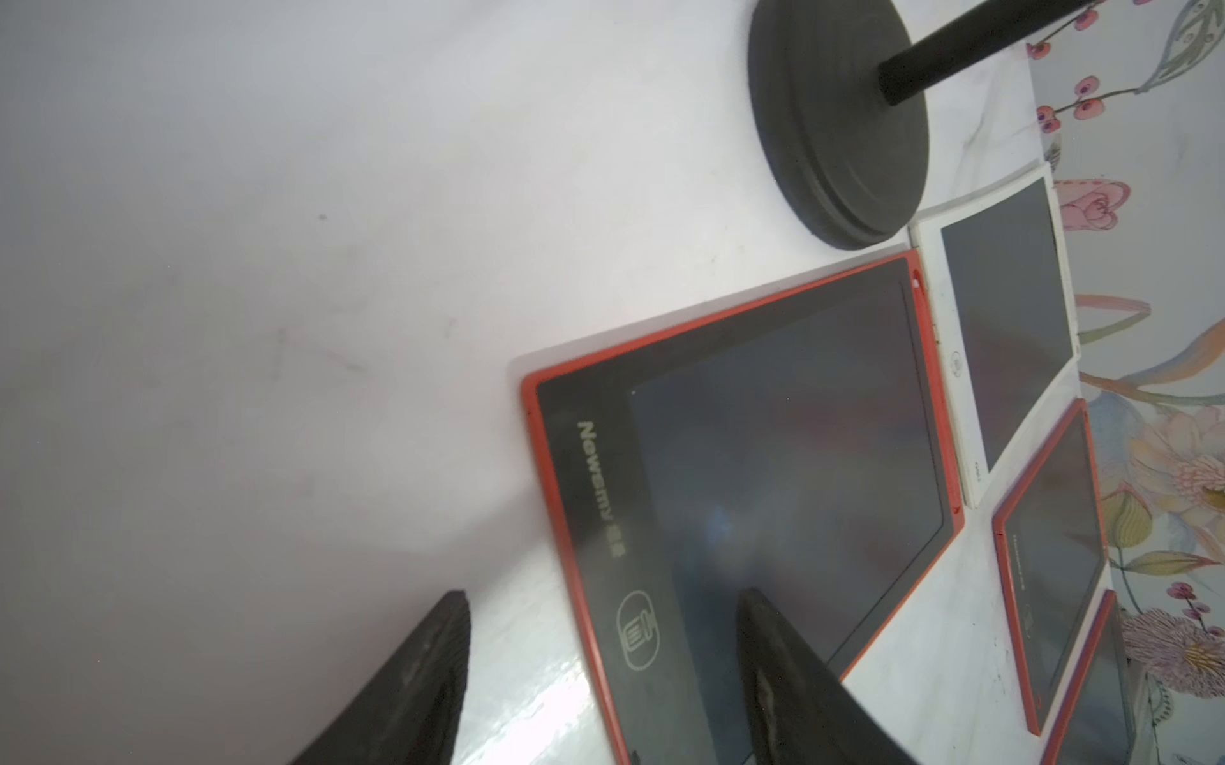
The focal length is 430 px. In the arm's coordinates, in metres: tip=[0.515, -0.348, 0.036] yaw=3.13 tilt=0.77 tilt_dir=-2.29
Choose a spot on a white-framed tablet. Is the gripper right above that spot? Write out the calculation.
White-framed tablet: pixel (993, 253)
Spot straight below the gripper: (573, 591)
Offset right in the picture: about 0.297 m
Offset up in the picture: about 0.137 m
Picture right, in the arm's axes = (cos(yaw), sin(yaw)) = (cos(3.13), sin(3.13)) = (-1.000, 0.012)
Picture up, in the arm's axes = (-sin(yaw), cos(yaw)) = (-0.012, -1.000)
Move = offset right * picture right + offset up * picture up = 0.297 * (-1.000, 0.012) + 0.137 * (-0.012, -1.000) = (-0.299, -0.133) m
New position = tip + move = (0.515, -0.348) + (-0.299, -0.133) = (0.216, -0.481) m
Distance to move = sqrt((-0.299)^2 + (-0.133)^2) = 0.327 m
Lined up (within 0.02 m)? 0.327 >= 0.02, so no
